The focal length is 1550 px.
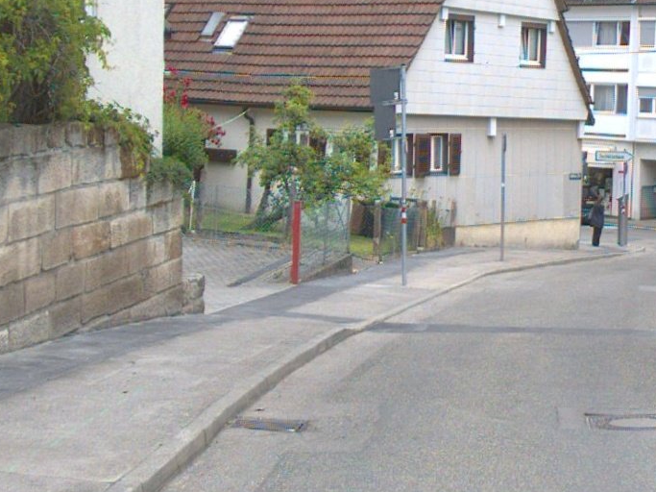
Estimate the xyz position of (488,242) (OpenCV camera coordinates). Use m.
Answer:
(4.47, -0.09, 43.12)

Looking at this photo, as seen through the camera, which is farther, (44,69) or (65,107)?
(65,107)

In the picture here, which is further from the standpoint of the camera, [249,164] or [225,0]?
[225,0]

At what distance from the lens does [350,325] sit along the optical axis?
19136 mm

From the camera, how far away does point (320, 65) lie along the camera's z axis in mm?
41466

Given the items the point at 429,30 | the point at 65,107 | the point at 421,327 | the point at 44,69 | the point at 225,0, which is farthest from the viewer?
the point at 225,0

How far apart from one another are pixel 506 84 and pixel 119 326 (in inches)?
1114

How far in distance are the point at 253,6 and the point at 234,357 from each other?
31.7 m

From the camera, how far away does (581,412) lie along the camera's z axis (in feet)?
38.1

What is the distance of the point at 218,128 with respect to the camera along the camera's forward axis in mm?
41626

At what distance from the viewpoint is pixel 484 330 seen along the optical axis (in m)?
19.1

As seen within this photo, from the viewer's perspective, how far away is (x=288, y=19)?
43561 mm

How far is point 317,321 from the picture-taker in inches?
770

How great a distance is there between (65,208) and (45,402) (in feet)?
12.5

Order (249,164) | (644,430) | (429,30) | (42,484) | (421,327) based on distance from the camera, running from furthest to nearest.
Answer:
(249,164)
(429,30)
(421,327)
(644,430)
(42,484)

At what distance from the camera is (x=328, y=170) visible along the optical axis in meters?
36.1

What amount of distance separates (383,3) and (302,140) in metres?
4.14

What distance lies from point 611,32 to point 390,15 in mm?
30227

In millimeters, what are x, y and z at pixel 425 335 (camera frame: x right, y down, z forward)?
(1156, 1024, 18475)

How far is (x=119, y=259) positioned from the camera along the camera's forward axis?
624 inches

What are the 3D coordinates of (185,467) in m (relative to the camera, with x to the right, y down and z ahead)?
(-0.80, 1.21, 9.05)

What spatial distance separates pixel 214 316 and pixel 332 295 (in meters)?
5.11
